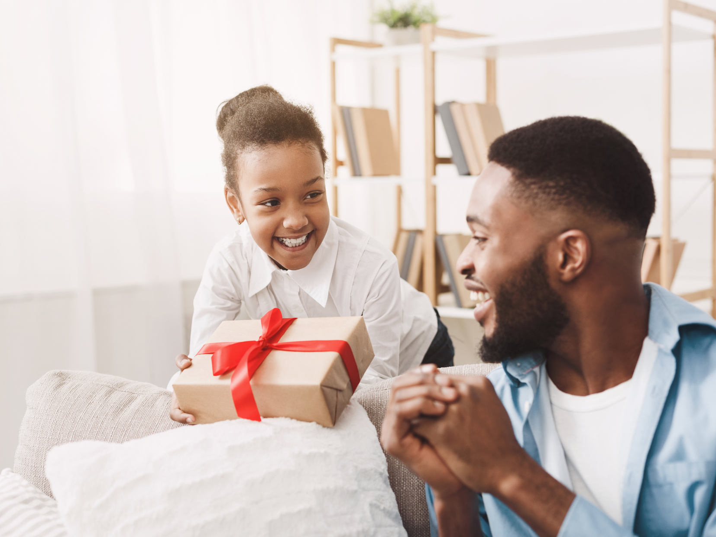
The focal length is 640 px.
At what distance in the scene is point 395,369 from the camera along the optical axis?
1.47 metres

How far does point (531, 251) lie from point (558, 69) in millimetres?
2136

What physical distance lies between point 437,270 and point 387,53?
904 millimetres

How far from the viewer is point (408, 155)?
3.16m

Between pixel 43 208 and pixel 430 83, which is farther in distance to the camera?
pixel 430 83

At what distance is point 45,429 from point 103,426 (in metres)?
0.11

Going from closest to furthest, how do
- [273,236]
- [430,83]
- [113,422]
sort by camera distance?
1. [113,422]
2. [273,236]
3. [430,83]

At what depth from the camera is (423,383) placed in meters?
0.70

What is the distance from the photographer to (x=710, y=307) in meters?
2.39

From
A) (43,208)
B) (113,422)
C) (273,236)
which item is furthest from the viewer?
(43,208)

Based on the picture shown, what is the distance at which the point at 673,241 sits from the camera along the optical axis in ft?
7.05

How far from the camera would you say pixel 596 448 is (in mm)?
783

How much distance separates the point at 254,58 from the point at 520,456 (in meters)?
2.11

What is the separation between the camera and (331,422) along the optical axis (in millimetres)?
908

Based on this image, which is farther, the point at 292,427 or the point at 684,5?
the point at 684,5

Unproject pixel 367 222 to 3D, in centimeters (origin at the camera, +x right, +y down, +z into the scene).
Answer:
(4, -22, 311)

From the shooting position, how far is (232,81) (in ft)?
7.85

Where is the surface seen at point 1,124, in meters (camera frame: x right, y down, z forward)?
(-0.99, -0.40, 1.78)

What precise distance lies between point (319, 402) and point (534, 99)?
2.19 metres

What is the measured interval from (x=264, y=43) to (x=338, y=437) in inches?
78.9

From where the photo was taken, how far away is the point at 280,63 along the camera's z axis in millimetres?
2642

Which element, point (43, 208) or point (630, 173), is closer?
point (630, 173)

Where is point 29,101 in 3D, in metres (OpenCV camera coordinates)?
(-0.94, -0.48, 1.83)
